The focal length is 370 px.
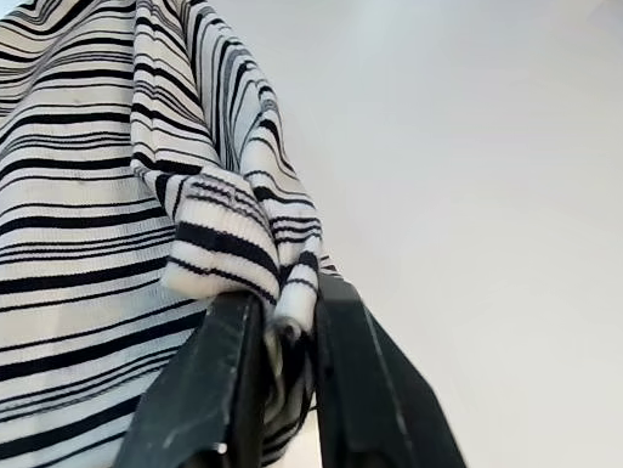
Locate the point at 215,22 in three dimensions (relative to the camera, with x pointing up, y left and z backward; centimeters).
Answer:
(9.6, 4.4, -17.4)

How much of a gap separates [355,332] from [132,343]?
7.3 centimetres

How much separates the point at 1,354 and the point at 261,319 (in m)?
0.075

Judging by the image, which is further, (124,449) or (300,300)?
(300,300)

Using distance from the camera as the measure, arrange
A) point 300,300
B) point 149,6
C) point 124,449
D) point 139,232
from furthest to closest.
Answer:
1. point 149,6
2. point 139,232
3. point 300,300
4. point 124,449

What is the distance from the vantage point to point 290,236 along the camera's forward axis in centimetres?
9.2

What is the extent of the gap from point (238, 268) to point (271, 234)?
0.048 ft

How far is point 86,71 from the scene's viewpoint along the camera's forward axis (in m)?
0.178

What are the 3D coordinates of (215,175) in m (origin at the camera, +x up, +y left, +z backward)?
(0.014, 0.023, -0.087)

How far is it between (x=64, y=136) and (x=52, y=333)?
92mm

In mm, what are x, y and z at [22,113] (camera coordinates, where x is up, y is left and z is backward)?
(53, 128, -160)

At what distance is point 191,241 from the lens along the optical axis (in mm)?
77

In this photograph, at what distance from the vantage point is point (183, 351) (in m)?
0.064

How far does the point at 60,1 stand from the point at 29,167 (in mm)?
137

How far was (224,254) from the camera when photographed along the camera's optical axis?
7.7 centimetres

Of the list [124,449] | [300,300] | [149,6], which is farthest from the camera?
[149,6]

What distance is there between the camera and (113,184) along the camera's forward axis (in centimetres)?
14.3

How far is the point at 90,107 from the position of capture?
165 millimetres

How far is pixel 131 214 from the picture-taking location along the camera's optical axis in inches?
5.32

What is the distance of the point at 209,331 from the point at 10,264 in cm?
8.7

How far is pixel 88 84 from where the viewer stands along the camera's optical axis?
0.173 metres

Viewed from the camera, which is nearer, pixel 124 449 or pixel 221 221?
pixel 124 449

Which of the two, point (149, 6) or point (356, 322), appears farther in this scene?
point (149, 6)
